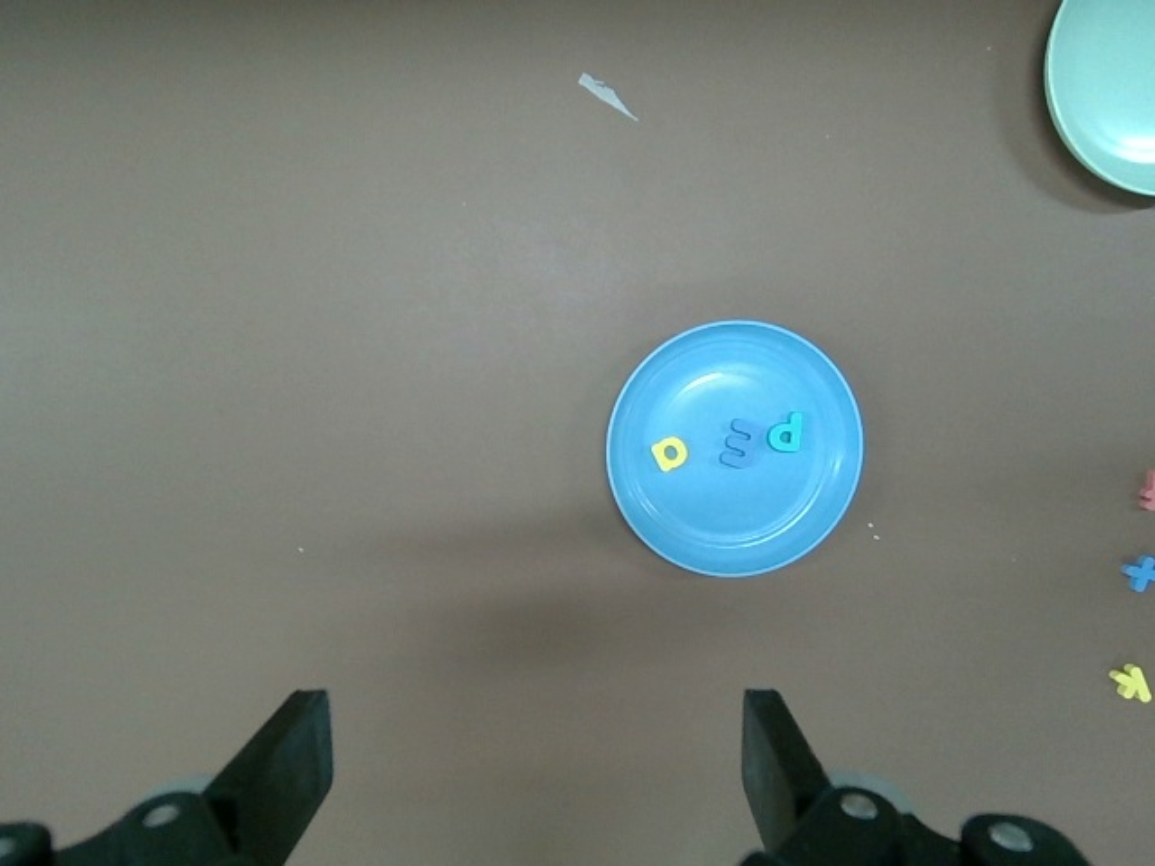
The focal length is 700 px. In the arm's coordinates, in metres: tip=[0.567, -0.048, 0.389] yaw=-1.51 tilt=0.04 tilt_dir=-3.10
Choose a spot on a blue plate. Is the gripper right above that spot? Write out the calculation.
Blue plate: at (735, 424)
Going straight down, the gripper lands at: (570, 456)
Error right in the image ≈ 0.130 m
Error up in the image ≈ 0.023 m
Image right, in the arm's axes = (cos(yaw), sin(yaw)) = (cos(-1.51), sin(-1.51)) = (0.061, -0.998)
Image up, in the arm's axes = (-sin(yaw), cos(yaw)) = (0.998, 0.061)
Move = error right * image right + error up * image up = 0.130 * (0.061, -0.998) + 0.023 * (0.998, 0.061) = (0.031, -0.128) m
Goal = tip + move = (0.567, -0.048) + (0.031, -0.128) = (0.598, -0.176) m
Length of the move = sqrt(0.031^2 + (-0.128)^2) = 0.132 m
Lined up (within 0.02 m)? 0.132 >= 0.02, so no
